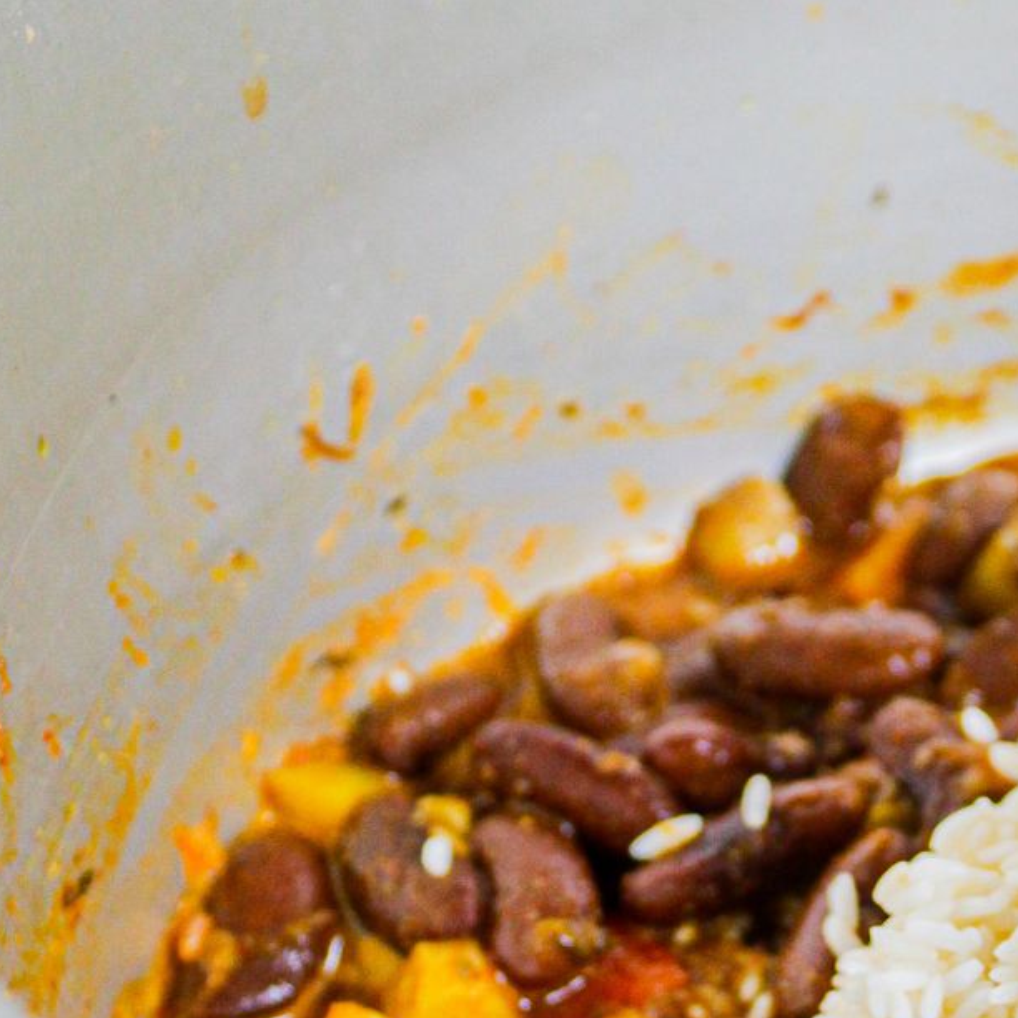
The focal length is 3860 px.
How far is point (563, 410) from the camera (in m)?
0.28
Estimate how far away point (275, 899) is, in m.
0.25
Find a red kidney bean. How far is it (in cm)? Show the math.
Location: (752, 849)
Endpoints: (627, 914), (880, 782)
Apparent size = √((880 − 627)² + (914 − 782)²) = 285 px
Physical size ≈ 1.8 cm
Depth = focal length × physical size / apparent size = 3860 × 1.8 / 285 = 24.4 cm
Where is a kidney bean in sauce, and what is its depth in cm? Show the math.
Location: (827, 649)
Endpoints: (717, 649), (943, 649)
Apparent size = 943 − 717 = 226 px
Physical size ≈ 1.5 cm
Depth = focal length × physical size / apparent size = 3860 × 1.5 / 226 = 25.6 cm
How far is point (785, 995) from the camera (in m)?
0.24
